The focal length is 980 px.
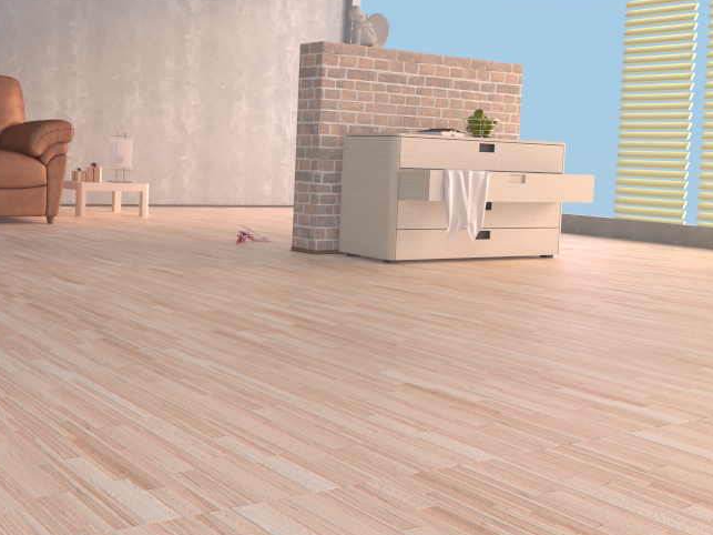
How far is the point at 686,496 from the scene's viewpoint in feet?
5.11

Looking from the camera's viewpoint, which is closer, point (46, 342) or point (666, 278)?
point (46, 342)

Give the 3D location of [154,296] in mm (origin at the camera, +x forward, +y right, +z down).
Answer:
(3250, -673, 99)

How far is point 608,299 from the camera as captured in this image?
12.4 feet

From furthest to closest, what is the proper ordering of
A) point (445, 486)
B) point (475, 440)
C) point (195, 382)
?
point (195, 382) > point (475, 440) > point (445, 486)

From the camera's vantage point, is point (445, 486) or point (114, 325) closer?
point (445, 486)

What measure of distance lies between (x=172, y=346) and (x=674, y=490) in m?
1.29

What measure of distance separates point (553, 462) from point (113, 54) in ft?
22.9

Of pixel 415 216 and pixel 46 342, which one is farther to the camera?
pixel 415 216

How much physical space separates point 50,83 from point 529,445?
670cm

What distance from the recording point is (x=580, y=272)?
4.68 metres

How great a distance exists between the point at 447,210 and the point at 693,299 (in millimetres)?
1116

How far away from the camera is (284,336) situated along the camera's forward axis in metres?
2.67

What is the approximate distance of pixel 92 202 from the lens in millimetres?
7971

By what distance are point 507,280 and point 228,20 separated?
518 centimetres

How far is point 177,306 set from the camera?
3070mm

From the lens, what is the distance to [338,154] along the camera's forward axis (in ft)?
16.2

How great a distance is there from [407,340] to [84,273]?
1582 mm

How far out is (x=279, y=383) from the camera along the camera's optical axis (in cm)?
213

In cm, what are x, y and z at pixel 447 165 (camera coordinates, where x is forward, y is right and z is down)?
(477, 44, -49)

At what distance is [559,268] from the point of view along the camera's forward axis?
483cm

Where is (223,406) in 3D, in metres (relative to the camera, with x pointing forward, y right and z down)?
(1.91, -0.26, 0.27)

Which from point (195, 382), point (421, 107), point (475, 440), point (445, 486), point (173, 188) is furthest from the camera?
point (173, 188)
